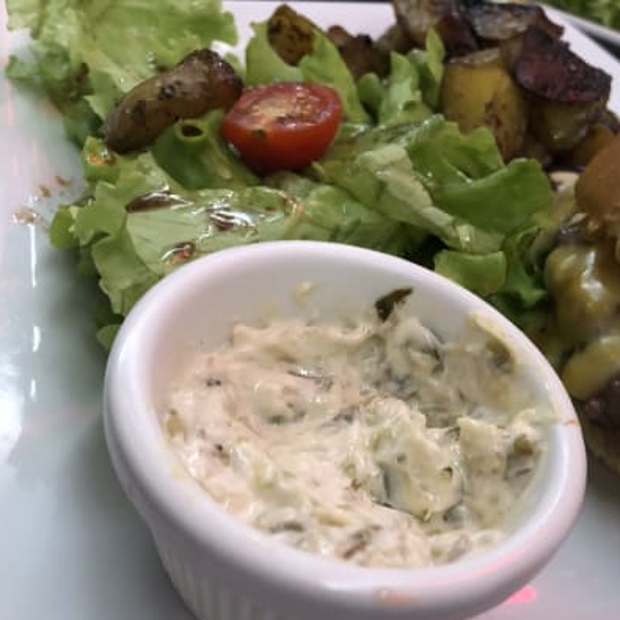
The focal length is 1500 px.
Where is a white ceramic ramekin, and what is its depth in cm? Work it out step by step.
Location: (264, 567)
Edge pixels: (146, 294), (462, 619)
Span in the image = sqrt((462 - 146)^2 + (619 - 294)^2) = 453 px
True span ≈ 7.5 cm
Depth = focal length * true span / span in the image = 1500 * 7.5 / 453 = 24.8 cm
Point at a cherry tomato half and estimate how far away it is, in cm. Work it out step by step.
Location: (283, 124)
Edge pixels: (222, 135), (341, 110)
Span in the image = sqrt((341 - 222)^2 + (135 - 110)^2) = 122 px
True span ≈ 2.7 cm
Depth = focal length * true span / span in the image = 1500 * 2.7 / 122 = 33.2 cm
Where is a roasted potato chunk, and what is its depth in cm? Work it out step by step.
Location: (171, 99)
Edge pixels: (105, 135), (233, 68)
Span in the image = sqrt((233 - 105)^2 + (135 - 68)^2) = 144 px
True span ≈ 3.1 cm
Depth = focal length * true span / span in the image = 1500 * 3.1 / 144 = 32.3 cm
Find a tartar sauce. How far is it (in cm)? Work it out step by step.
Location: (361, 437)
Edge pixels: (167, 412), (540, 455)
Span in the image = sqrt((540 - 167)^2 + (455 - 412)^2) = 375 px
True span ≈ 6.6 cm
Depth = focal length * true span / span in the image = 1500 * 6.6 / 375 = 26.4 cm
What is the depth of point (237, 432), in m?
0.26
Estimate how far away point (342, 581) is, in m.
0.23
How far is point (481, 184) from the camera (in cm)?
33.0
